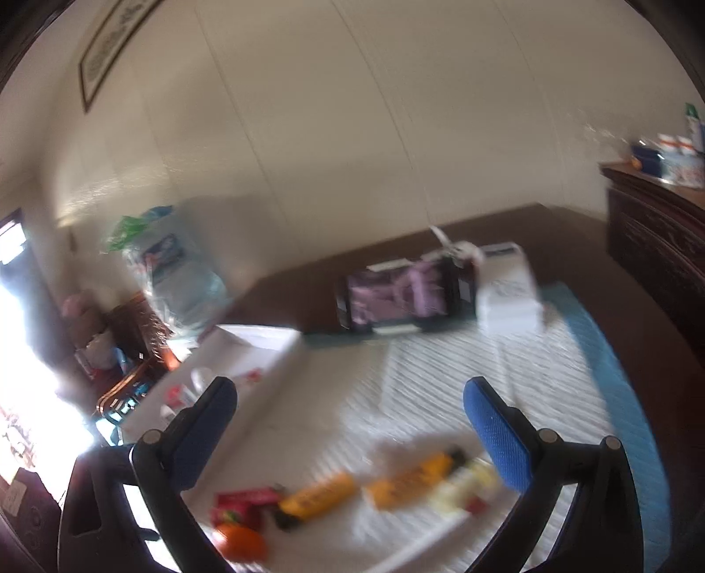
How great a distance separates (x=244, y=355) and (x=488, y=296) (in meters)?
0.391

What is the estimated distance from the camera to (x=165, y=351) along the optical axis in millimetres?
1184

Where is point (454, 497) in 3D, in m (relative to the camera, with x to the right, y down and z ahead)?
(0.068, 0.130, 0.131)

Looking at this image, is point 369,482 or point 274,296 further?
point 274,296

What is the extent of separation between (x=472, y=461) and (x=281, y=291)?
574 millimetres

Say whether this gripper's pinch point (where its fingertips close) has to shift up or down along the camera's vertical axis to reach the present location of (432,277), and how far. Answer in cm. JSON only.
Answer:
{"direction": "up", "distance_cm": 5.9}

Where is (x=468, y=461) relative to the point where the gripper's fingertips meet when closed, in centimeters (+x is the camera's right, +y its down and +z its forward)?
(8.4, 8.1, 2.7)

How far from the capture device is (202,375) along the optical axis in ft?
1.190

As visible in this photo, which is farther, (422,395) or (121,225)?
(121,225)

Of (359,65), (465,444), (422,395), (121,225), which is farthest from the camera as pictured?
(121,225)

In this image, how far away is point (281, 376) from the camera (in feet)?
1.069

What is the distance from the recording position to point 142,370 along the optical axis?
1.232 m

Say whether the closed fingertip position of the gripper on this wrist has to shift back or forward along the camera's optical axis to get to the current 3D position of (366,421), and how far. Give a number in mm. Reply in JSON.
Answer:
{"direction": "forward", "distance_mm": 110}

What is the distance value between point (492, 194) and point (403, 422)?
591 millimetres

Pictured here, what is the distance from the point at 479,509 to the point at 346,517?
9.9 cm

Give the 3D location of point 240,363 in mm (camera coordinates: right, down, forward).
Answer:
(-185, 111, 425)

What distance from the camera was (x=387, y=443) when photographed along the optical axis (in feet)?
0.687

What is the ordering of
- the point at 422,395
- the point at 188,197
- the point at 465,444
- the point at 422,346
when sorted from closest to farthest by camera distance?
the point at 465,444, the point at 422,395, the point at 422,346, the point at 188,197

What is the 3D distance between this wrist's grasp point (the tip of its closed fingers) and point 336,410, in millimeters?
160

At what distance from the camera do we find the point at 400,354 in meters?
0.304

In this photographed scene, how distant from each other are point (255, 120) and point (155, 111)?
0.500 meters

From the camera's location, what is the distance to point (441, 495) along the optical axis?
0.450 ft

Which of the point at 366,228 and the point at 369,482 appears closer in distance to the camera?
the point at 369,482

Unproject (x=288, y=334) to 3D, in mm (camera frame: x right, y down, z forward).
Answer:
(-87, 52, 375)

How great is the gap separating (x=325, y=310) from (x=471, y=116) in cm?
55.1

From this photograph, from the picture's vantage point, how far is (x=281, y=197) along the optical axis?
2.385ft

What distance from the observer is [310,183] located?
68.4 centimetres
